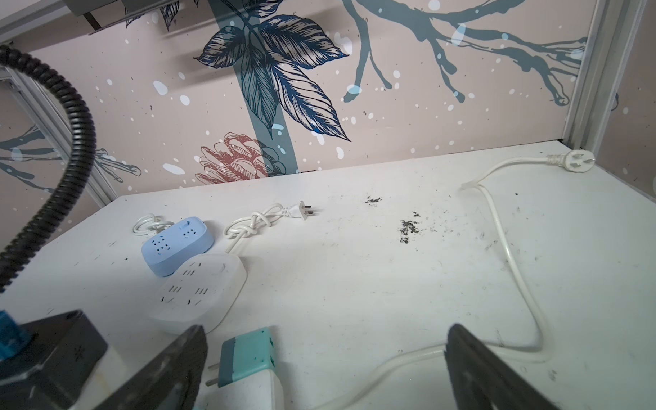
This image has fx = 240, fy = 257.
Give me the depth of the spot at pixel x=191, y=349. I need it in cm. Leave out the unit. 8.6
Quick one: the spot at pixel x=297, y=271 or the spot at pixel x=510, y=102, which is farther out from the camera? spot at pixel x=510, y=102
how far between the spot at pixel x=555, y=82 and the spot at pixel x=510, y=102
I need it in cm. Leave out the unit. 7.0
What's the depth of the spot at pixel x=555, y=82 in this frame in cm? Leave out the unit. 43.2
From the camera's point of view, which is nearer: the spot at pixel x=436, y=310 or the spot at pixel x=135, y=223? spot at pixel x=436, y=310
Are the camera and the spot at pixel x=186, y=165 more than 40 cm apart? True or false? True
